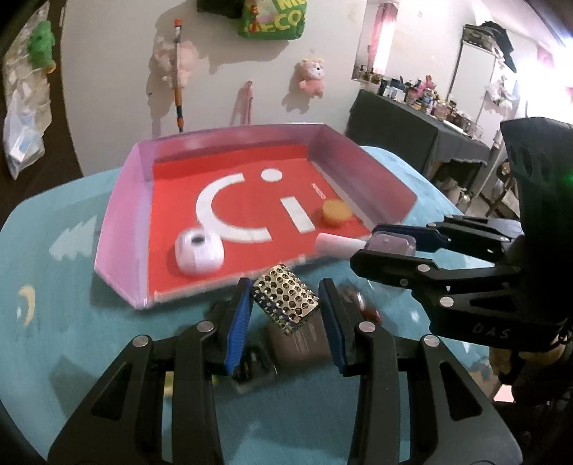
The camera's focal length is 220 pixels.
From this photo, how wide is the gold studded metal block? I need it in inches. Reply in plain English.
Somewhere near 1.2 inches.

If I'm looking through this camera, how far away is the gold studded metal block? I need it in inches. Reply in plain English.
I'd estimate 4.0 inches.

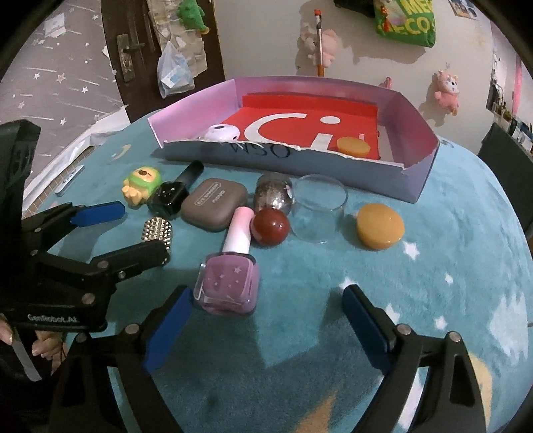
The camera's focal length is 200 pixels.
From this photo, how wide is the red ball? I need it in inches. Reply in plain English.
Somewhere near 1.0 inches.

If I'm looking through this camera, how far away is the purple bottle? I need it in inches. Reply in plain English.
I'd estimate 4.3 inches.

